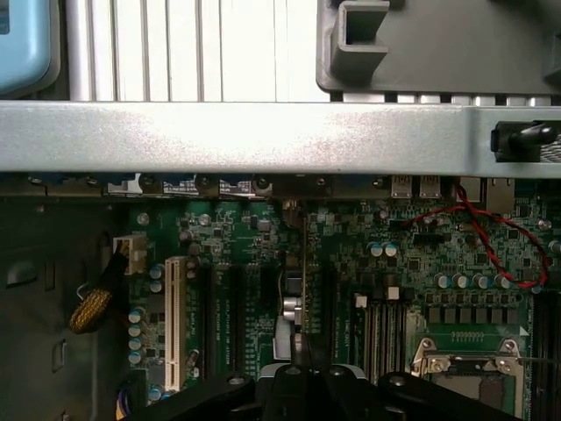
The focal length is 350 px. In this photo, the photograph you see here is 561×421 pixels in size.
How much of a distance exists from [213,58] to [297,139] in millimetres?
197

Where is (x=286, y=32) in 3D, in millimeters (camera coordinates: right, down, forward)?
(5, -130, 246)

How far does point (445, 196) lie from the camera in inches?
8.56

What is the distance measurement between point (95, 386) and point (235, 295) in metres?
0.100

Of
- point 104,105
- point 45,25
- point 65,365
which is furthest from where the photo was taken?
point 45,25

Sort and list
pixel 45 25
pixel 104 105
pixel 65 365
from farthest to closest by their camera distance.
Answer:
pixel 45 25
pixel 65 365
pixel 104 105

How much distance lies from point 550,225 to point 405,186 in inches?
4.24

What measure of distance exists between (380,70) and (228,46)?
0.360ft

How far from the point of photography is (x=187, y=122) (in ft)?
0.264

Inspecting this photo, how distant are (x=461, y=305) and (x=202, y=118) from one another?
22.4 centimetres

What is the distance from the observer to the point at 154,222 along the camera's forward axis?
23.4 centimetres

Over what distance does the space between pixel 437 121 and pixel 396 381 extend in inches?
2.91

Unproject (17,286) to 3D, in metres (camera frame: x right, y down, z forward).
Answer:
(-0.114, 0.031, 0.148)

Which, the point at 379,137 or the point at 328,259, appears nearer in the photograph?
the point at 379,137

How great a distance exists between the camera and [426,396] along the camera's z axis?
92 mm

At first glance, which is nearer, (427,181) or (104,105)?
(104,105)

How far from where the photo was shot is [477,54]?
23.9cm

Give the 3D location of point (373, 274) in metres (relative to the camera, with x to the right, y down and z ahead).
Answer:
(0.063, 0.040, 0.230)

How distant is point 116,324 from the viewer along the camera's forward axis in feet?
0.751

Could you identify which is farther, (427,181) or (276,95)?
(276,95)

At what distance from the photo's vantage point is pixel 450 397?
9.1 cm

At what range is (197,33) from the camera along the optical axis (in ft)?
0.808

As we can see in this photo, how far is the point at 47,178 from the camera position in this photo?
0.379ft
